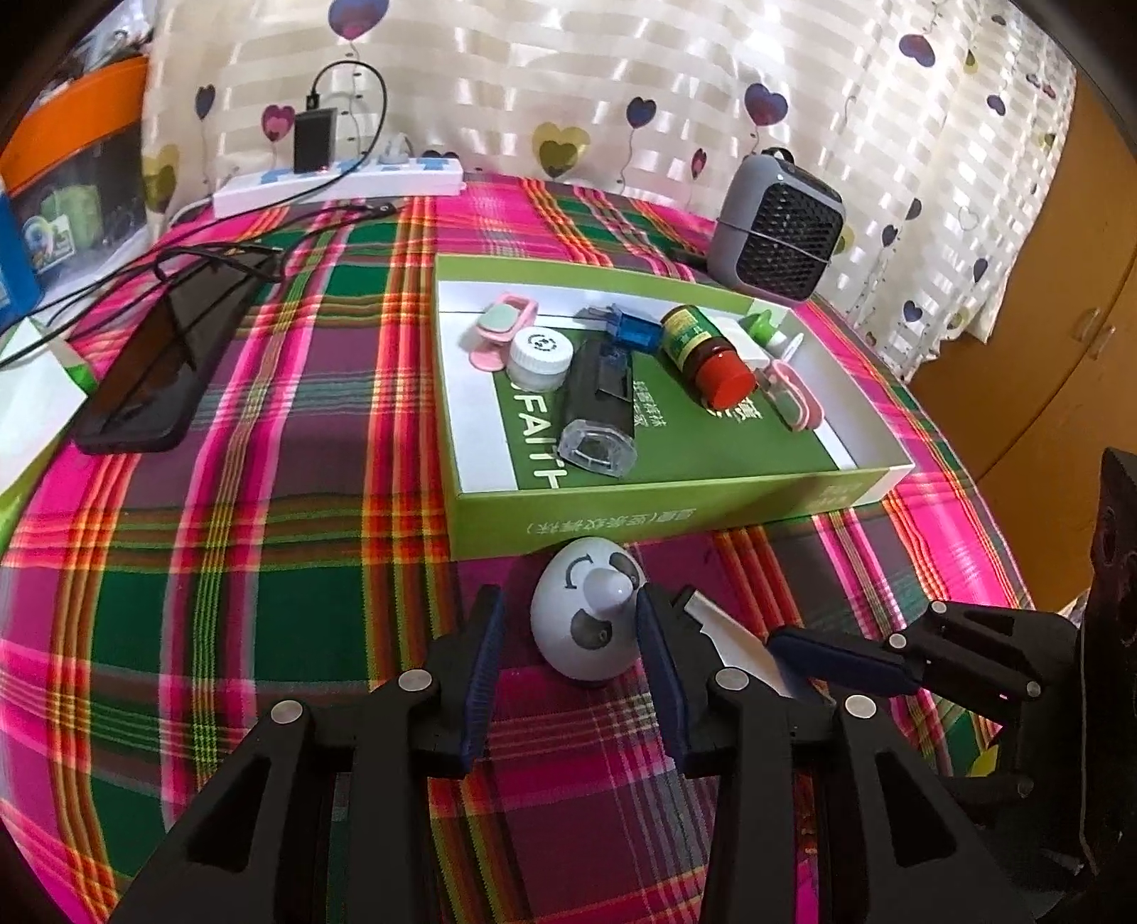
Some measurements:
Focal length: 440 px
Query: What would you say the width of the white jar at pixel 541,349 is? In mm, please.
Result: 27 millimetres
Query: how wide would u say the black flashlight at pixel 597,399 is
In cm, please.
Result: 2.7 centimetres
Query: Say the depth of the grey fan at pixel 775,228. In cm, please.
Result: 28.2 centimetres
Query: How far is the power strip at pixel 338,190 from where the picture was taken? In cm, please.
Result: 29.6 centimetres
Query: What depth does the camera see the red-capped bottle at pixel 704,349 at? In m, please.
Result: 0.203 metres
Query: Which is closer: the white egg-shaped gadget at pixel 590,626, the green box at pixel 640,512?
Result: The white egg-shaped gadget
